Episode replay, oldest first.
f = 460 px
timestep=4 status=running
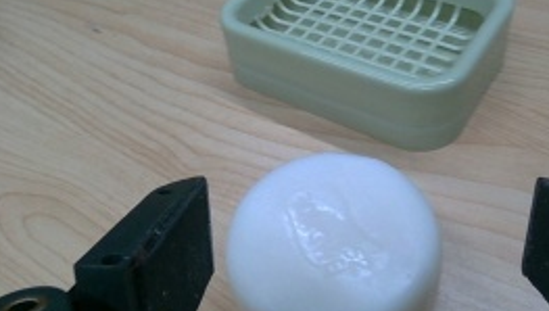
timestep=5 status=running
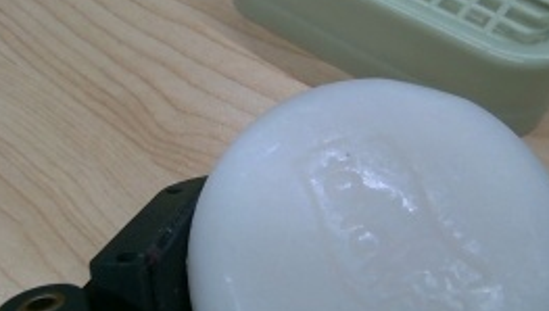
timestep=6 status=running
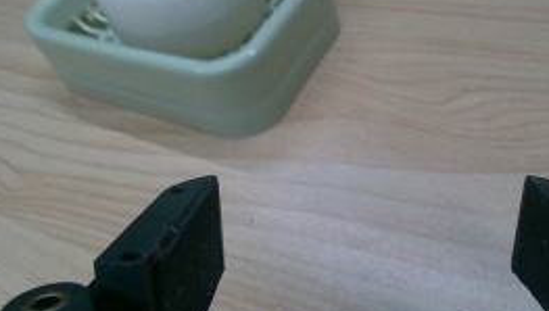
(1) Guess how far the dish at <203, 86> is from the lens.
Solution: Approx. 16.7 cm
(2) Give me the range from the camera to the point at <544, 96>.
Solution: Approx. 15.9 cm
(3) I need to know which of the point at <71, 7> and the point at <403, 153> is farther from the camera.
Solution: The point at <71, 7>
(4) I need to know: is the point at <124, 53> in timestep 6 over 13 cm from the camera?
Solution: Yep
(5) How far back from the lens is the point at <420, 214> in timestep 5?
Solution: Approx. 6.7 cm
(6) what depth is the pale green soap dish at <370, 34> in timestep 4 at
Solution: Approx. 21.6 cm
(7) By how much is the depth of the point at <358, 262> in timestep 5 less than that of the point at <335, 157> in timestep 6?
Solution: 10.2 cm
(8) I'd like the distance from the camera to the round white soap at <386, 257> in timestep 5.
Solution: Approx. 6.4 cm
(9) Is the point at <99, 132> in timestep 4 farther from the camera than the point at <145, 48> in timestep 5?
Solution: Yep
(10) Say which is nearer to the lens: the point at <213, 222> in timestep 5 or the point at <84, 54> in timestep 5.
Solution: The point at <213, 222> in timestep 5
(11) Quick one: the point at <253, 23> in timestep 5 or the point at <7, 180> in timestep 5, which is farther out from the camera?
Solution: The point at <253, 23> in timestep 5
